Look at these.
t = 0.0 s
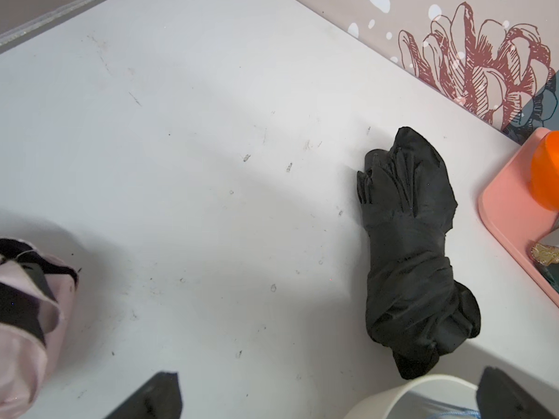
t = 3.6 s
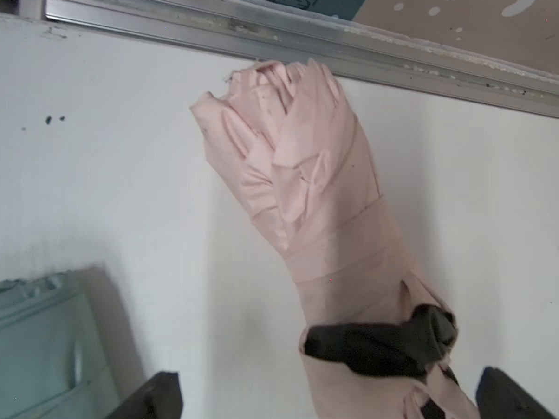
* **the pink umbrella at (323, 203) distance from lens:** 0.113 metres.
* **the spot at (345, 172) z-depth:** 0.116 metres.
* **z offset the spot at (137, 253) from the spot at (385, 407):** 0.044 metres.
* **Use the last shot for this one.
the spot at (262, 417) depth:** 0.162 metres.
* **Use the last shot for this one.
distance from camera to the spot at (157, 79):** 0.164 metres.
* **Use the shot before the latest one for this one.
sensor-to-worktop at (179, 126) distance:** 0.295 metres.
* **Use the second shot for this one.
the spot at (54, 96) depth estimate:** 0.154 metres.
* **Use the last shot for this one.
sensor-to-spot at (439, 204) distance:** 0.194 metres.
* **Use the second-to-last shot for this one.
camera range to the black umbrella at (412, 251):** 0.223 metres.
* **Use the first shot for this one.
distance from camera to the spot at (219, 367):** 0.212 metres.
